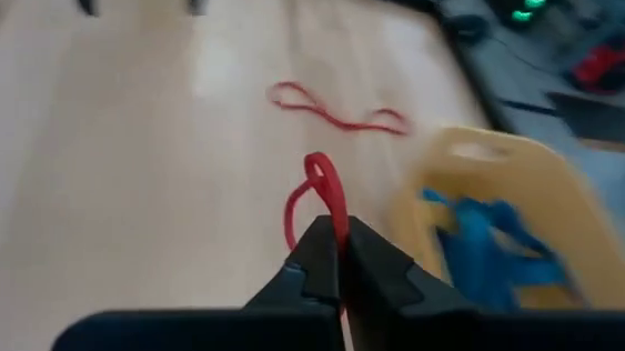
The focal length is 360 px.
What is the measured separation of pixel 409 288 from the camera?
2.54 inches

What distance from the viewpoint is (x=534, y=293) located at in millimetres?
280

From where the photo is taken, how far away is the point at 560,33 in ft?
10.701

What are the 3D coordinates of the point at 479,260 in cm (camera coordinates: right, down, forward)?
(11.5, 5.9, 25.4)

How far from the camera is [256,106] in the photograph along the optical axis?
0.312m

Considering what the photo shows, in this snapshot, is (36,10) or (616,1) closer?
(36,10)

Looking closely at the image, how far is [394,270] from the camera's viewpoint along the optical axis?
0.234 ft

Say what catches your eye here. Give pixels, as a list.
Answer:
- red rubber band (315, 199)

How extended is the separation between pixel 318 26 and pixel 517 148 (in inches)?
9.92

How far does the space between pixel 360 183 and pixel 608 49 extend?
3.270 m

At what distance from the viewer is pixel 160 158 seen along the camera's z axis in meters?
0.250

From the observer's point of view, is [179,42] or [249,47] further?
[249,47]

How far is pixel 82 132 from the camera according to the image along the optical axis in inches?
9.40

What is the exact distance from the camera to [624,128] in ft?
8.950

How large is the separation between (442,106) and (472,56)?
0.383 ft

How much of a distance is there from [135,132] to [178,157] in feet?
0.115

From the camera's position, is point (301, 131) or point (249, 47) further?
point (249, 47)

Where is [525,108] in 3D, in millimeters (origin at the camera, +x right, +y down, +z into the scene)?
(1363, -430, 2349)
